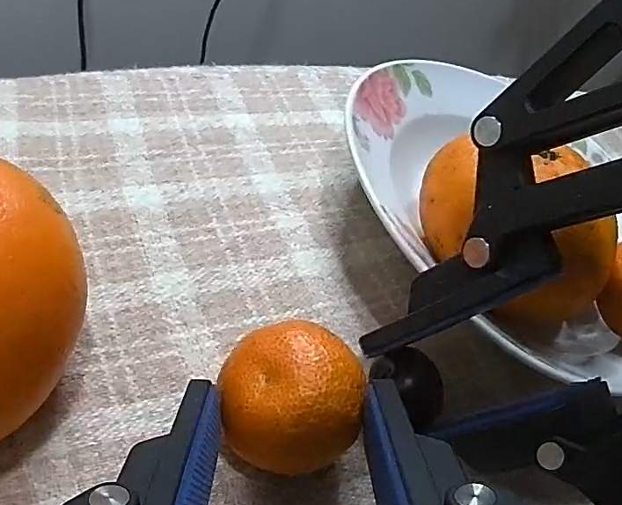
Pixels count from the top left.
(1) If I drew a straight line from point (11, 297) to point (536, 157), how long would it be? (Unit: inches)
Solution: Roughly 5.9 inches.
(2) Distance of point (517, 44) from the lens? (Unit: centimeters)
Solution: Somewhere near 62.1 centimeters.
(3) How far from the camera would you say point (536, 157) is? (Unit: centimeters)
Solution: Somewhere near 15.8 centimeters.
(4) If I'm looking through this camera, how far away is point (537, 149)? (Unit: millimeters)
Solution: Roughly 111 millimeters.
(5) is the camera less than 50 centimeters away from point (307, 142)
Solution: Yep
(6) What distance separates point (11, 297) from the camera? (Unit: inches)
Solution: Around 3.6 inches.
